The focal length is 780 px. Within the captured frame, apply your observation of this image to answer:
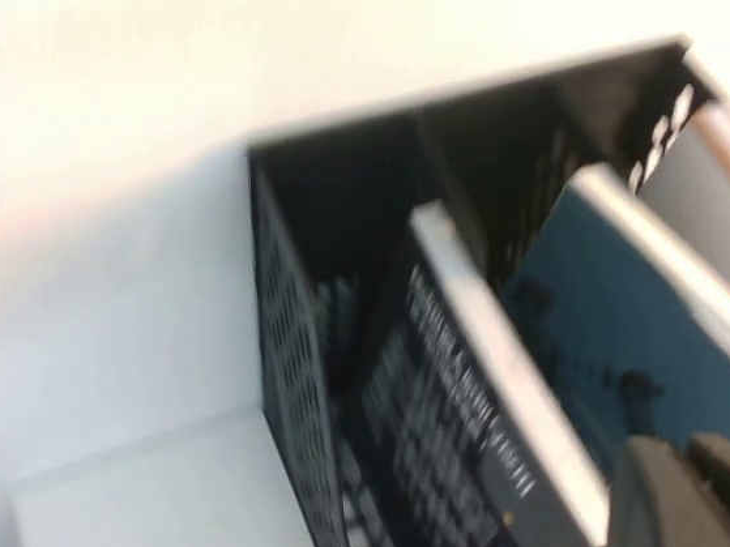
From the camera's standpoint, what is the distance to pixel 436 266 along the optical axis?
1.212ft

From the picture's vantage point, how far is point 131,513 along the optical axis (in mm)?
551

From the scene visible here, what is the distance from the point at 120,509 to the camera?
552mm

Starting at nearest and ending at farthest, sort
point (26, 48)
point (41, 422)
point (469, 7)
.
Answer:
point (26, 48)
point (469, 7)
point (41, 422)

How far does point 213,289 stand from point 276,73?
0.156 m

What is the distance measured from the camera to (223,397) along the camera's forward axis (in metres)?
0.571

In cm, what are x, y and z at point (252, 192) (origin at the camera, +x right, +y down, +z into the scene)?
(-5.6, -4.1, 39.4)

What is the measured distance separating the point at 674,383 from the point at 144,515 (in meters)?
0.370

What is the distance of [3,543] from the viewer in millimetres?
588

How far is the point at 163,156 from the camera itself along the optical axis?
36.0 centimetres

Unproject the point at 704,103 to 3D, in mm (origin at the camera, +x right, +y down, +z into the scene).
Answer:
(189, -94, 438)

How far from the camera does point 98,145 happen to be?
1.113 feet

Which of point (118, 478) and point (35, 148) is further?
point (118, 478)

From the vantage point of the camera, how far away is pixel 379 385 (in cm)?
48.9

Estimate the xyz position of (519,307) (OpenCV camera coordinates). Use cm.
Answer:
(9.0, 2.0, 45.8)

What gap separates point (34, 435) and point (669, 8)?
1.498 feet

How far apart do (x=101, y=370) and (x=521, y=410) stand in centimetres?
27.1

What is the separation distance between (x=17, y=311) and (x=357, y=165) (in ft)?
0.617

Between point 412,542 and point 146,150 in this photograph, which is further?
point 412,542

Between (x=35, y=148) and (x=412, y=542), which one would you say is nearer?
(x=35, y=148)

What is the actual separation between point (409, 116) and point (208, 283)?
6.06 inches

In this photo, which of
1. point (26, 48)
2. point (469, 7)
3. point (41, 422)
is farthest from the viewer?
point (41, 422)

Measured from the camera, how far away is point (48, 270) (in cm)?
38.8
